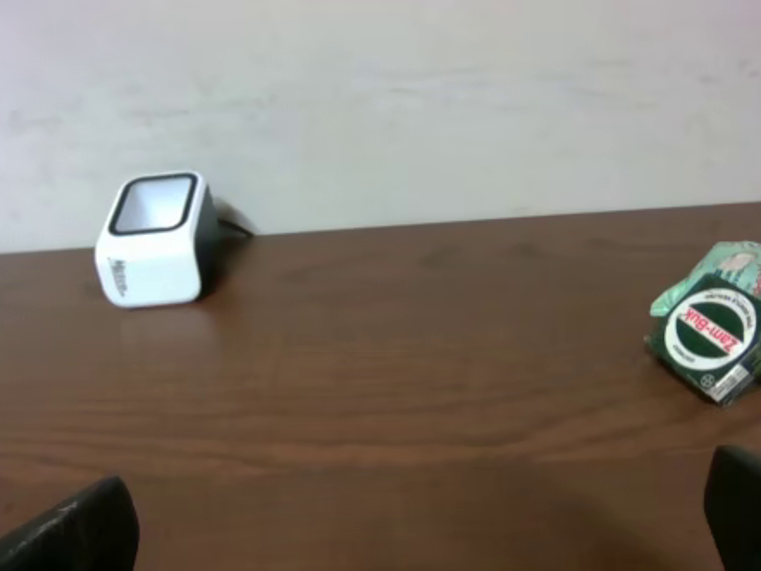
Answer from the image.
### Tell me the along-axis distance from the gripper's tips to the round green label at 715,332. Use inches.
Roughly 9.2 in.

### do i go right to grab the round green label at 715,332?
Yep.

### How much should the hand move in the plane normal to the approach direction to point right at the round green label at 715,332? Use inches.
7.4 in right, 3.3 in down.

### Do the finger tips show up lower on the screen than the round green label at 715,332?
Yep.

